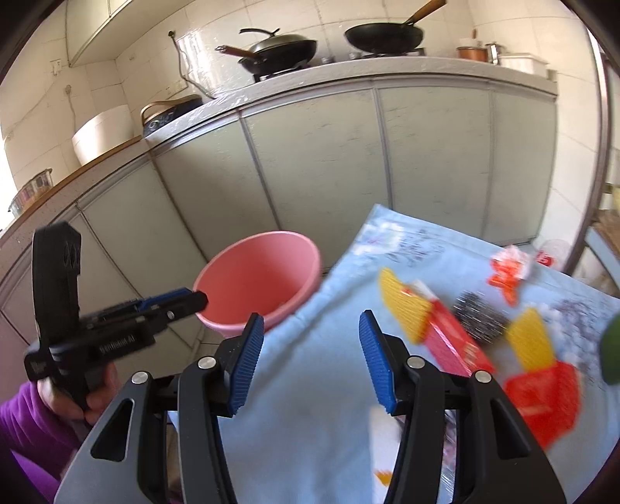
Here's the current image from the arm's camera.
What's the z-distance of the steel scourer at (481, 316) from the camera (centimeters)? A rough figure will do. 19 centimeters
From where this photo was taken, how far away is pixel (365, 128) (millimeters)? 606 millimeters
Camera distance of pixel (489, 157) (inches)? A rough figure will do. 23 inches
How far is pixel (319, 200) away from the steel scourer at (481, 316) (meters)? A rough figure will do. 0.65 meters
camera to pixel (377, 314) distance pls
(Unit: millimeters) 273 millimeters
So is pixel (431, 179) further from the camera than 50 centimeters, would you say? yes
